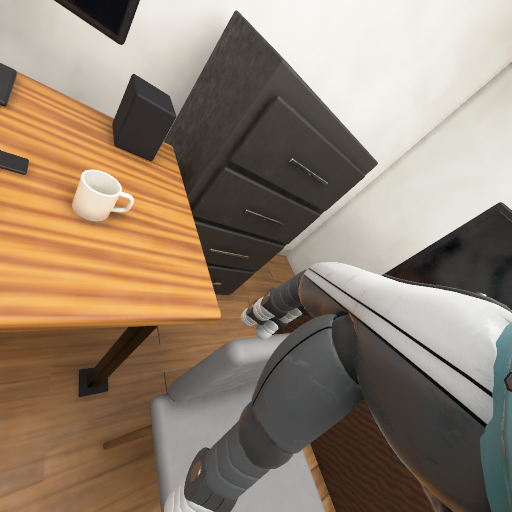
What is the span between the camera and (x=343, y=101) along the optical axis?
1494 millimetres

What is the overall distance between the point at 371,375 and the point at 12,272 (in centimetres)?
54.2

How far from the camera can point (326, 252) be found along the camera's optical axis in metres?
2.432

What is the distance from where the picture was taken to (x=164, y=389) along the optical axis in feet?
3.797

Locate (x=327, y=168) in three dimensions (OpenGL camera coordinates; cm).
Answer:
(29.7, 36.3, -105.3)

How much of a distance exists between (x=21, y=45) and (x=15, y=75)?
398mm

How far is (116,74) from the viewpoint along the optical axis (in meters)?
1.040

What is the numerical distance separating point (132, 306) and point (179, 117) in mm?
947

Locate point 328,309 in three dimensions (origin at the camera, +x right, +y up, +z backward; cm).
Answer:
(2.8, -2.0, -9.7)

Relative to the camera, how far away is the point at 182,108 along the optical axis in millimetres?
1113

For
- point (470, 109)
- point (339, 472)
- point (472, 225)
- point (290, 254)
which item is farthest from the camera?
point (290, 254)

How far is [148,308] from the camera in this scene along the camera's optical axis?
1.714ft

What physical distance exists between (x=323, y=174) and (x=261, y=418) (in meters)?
1.104

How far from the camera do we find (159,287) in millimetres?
571

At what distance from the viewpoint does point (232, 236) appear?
121.0 cm

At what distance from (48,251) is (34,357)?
748 millimetres

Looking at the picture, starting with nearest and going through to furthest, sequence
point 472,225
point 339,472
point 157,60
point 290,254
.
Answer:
point 157,60 < point 472,225 < point 339,472 < point 290,254

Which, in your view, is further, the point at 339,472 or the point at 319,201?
the point at 339,472

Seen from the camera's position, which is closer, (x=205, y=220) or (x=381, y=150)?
(x=205, y=220)

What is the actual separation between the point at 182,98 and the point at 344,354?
4.616 feet

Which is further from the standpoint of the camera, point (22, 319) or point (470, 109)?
point (470, 109)

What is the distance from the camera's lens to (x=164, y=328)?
1.338 meters

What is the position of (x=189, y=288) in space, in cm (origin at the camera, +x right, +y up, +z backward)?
(-16.4, -8.0, -62.6)
